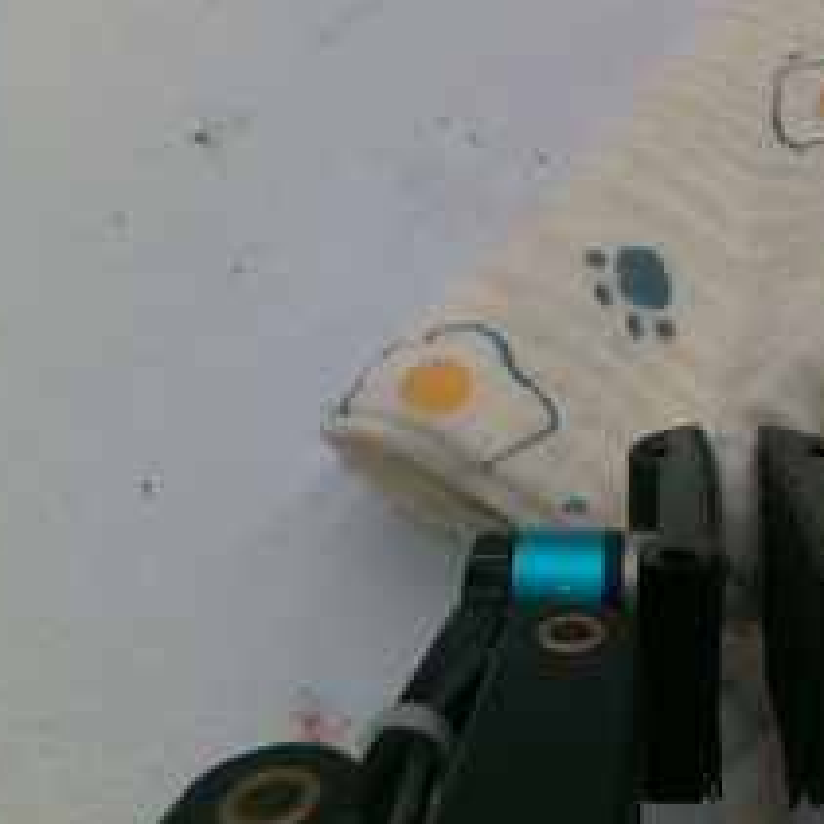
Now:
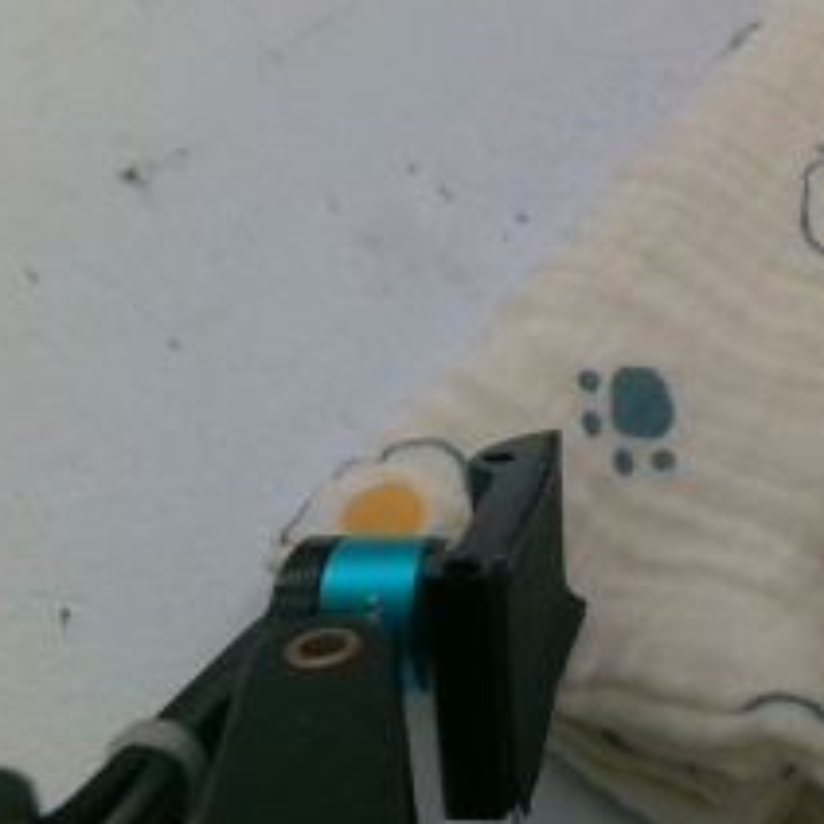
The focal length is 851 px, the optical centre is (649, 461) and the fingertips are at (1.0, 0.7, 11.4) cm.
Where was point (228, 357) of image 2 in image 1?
[283, 280]
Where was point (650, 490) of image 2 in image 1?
[658, 353]
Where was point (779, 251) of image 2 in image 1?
[753, 153]
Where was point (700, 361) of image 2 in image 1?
[690, 245]
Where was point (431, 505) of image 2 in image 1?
[476, 375]
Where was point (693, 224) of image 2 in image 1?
[676, 132]
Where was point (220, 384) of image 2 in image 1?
[277, 302]
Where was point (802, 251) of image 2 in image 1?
[773, 148]
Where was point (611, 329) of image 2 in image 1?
[611, 218]
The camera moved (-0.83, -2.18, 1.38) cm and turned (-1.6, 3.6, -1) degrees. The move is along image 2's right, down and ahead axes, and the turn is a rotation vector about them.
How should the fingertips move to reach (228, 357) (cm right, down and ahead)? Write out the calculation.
Same point in image 1: (283, 280)
Lens distortion: small
With the camera's turn undone = (283, 280) rotated by (1.6, -3.6, 1) degrees = (219, 242)
Parallax in y = 242 - 357 = -115 px
Pixels from centre = 242 - 461 = -219 px
Depth = (focal length * move down - pixels from centre * move ahead) / parallax = (851 * (-2.18) - (-219) * 1.38) / (-115) = (-1855.18 - (-302.22)) / (-115) = -1552.96 / (-115) = 13.5 cm
Right of the camera = (x - centre x) * depth / focal length = (228 - 649) * 13.5 / 851 = -6.7 cm
Down from the camera = (y - centre y) * depth / focal length = (357 - 461) * 13.5 / 851 = -1.6 cm
Offset = (right, down, depth) - fingertips = (-6.7, -1.6, 13.5) - (1.0, 0.7, 11.4) = (-7.7, -2.3, 2.1) cm
Is that point where the fingertips would close? no
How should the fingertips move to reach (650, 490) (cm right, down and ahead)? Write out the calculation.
Same point in image 1: (658, 353)
Lens distortion: small
With the camera's turn undone = (658, 353) rotated by (1.6, -3.6, 1) degrees = (607, 328)
Parallax in y = 328 - 490 = -162 px
Pixels from centre = 328 - 461 = -133 px
Depth = (focal length * move down - pixels from centre * move ahead) / parallax = (851 * (-2.18) - (-133) * 1.38) / (-162) = (-1855.18 - (-183.54)) / (-162) = -1671.64 / (-162) = 10.3 cm
Right of the camera = (x - centre x) * depth / focal length = (650 - 649) * 10.3 / 851 = 0.0 cm
Down from the camera = (y - centre y) * depth / focal length = (490 - 461) * 10.3 / 851 = 0.4 cm
Offset = (right, down, depth) - fingertips = (0.0, 0.4, 10.3) - (1.0, 0.7, 11.4) = (-1.0, -0.3, -1.1) cm
Is that point where the fingertips would close? yes
